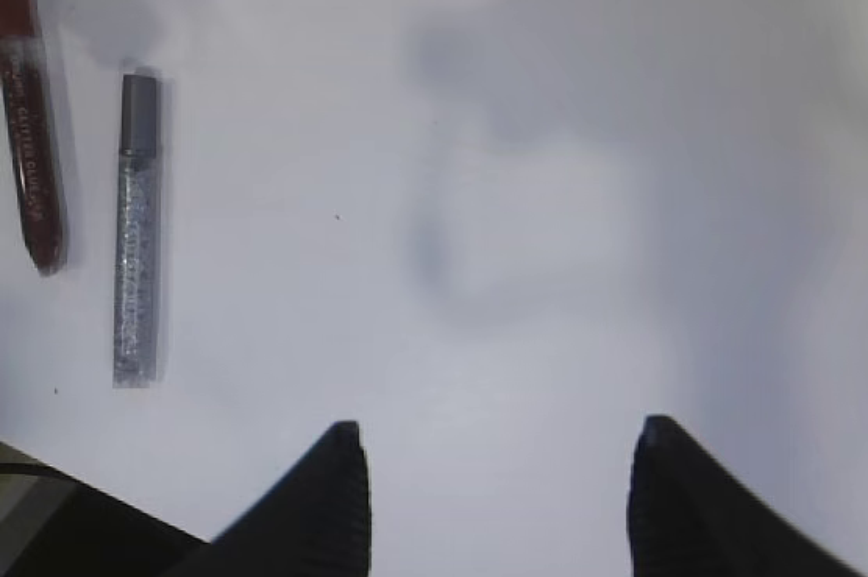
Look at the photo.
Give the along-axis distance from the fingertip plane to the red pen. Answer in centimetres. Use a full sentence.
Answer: Ignoring sideways offset, the red pen is ahead of the fingertips along the approach axis by 22.4 centimetres.
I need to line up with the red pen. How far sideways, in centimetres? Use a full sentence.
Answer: Measured sideways from the fingers, the position of the red pen is 18.6 centimetres to the left.
